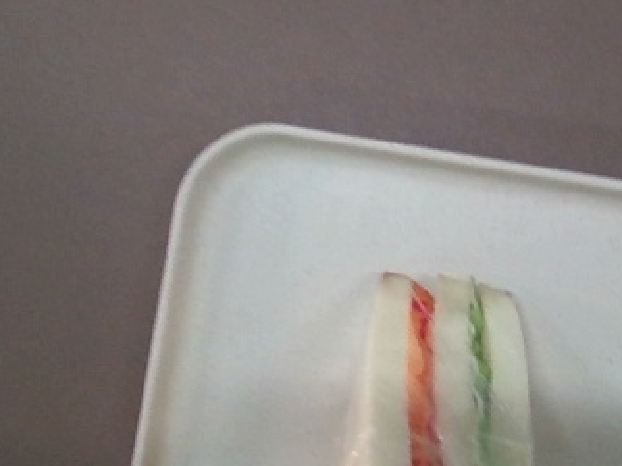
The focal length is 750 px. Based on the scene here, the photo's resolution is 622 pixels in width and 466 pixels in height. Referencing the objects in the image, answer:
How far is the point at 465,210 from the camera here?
0.827 feet

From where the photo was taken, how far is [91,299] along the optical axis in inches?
10.95

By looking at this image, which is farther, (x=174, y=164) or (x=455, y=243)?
(x=174, y=164)

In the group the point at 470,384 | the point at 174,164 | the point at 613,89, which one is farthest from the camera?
the point at 174,164

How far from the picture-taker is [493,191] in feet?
0.822

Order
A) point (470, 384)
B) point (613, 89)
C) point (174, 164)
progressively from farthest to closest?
point (174, 164), point (613, 89), point (470, 384)

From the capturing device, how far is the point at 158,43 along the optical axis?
0.913 ft

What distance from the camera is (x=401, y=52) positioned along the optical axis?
0.262m

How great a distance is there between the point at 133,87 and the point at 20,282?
0.271 ft

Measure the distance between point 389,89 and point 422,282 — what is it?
68mm

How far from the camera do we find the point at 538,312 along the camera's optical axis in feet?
0.803

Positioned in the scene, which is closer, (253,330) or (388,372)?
(388,372)

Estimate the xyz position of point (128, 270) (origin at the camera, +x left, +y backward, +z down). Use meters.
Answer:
(0.065, -0.276, 0.014)

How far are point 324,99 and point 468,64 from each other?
0.052 m

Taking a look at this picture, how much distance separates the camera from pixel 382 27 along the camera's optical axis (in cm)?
26.4

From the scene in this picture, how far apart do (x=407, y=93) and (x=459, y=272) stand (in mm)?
65

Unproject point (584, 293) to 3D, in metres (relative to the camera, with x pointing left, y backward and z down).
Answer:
(-0.092, -0.243, 0.020)

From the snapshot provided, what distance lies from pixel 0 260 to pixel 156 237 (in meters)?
0.060

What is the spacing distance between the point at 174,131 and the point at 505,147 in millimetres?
117

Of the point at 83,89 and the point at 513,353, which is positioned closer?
the point at 513,353

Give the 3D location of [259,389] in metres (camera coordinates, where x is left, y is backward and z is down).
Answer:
(0.018, -0.262, 0.055)

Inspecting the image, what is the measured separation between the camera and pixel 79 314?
0.914ft

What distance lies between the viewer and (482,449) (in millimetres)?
195
